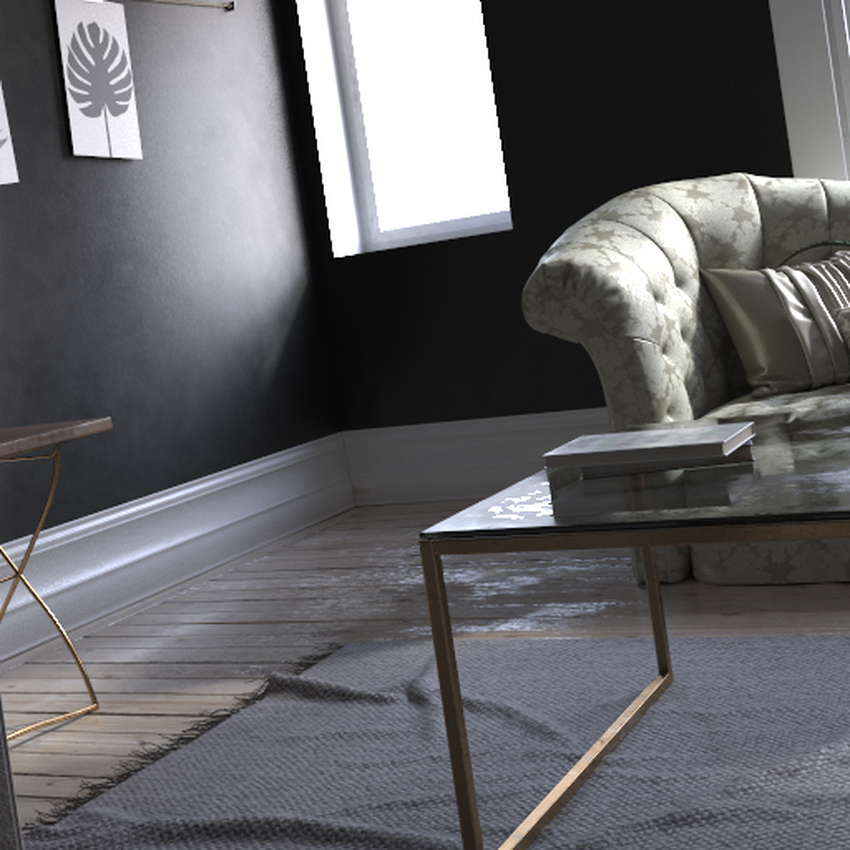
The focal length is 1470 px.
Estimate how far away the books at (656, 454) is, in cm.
255.9
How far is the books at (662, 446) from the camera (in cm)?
250.4
